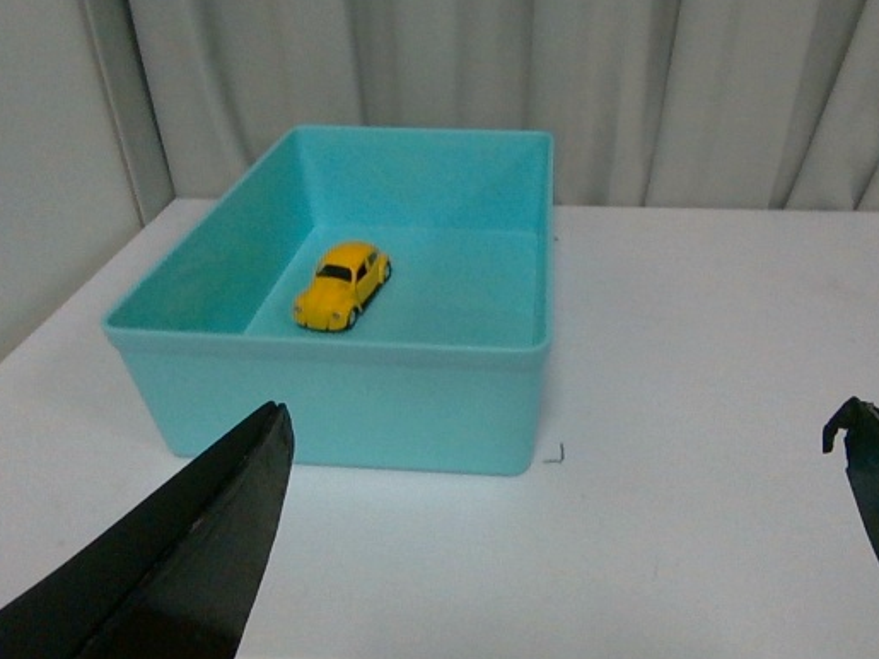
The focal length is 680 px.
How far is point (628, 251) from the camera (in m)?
0.670
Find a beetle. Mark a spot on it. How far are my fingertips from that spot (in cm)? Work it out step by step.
Where the fingertips would meet: at (554, 408), depth: about 10.2 cm
Beetle: at (343, 285), depth: about 51.2 cm
Forward = object depth - fingertip depth = 51.2 - 10.2 = 41.0 cm
Right of the fingertips: about -12.2 cm
Down from the fingertips: about -0.5 cm
Total distance = sqrt(forward^2 + right^2 + down^2) = sqrt(41.0^2 + (-12.2)^2 + (-0.5)^2) = 42.8 cm
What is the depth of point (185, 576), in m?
0.072
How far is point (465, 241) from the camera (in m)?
0.645
